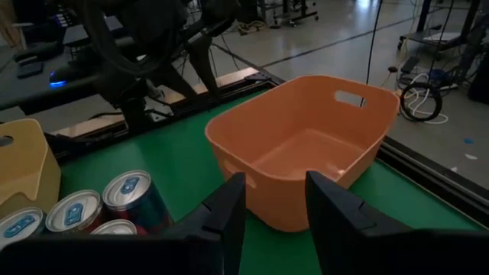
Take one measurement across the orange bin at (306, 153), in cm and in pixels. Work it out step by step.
Physical span ≈ 20.7 cm
Edges: (265, 92), (353, 182)
Apparent span = √((353 - 265)² + (182 - 92)²) = 126 px
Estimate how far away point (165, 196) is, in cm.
43.6
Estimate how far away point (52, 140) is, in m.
0.53
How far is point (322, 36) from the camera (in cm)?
359.9
